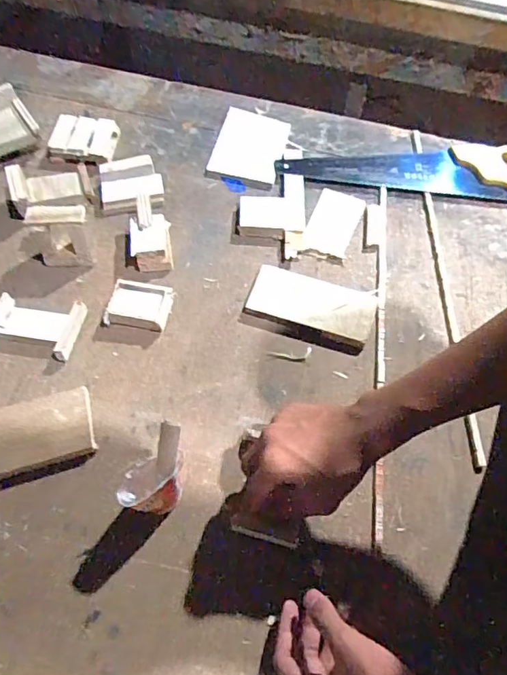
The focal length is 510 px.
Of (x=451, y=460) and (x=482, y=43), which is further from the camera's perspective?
(x=482, y=43)

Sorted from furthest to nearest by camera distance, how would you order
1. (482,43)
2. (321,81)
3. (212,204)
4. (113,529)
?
1. (321,81)
2. (482,43)
3. (212,204)
4. (113,529)

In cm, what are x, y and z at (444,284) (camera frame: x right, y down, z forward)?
(24.7, -6.9, 64.8)

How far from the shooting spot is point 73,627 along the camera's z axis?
46.3cm

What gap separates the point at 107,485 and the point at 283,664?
233mm

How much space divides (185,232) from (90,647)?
1.549ft

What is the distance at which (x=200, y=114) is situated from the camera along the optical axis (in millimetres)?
786

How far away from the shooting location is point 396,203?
70.2 centimetres

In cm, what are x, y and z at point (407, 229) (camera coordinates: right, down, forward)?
(21.0, -14.7, 68.7)

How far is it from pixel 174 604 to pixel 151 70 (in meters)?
1.482

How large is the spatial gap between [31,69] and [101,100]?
0.140 meters

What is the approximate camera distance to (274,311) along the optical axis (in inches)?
23.90

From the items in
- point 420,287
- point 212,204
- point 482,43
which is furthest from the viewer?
point 482,43

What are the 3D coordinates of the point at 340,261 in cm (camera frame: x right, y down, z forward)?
(11.2, -9.8, 65.4)

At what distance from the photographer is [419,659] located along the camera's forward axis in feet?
1.459

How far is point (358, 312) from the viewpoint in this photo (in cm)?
60.8

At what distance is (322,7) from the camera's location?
111.7cm

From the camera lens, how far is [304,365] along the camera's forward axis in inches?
23.19

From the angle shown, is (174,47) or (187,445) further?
(174,47)

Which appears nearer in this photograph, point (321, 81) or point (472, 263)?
point (472, 263)

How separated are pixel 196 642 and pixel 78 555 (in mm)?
137

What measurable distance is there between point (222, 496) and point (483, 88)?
1.175 meters

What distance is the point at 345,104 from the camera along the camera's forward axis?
1.326m
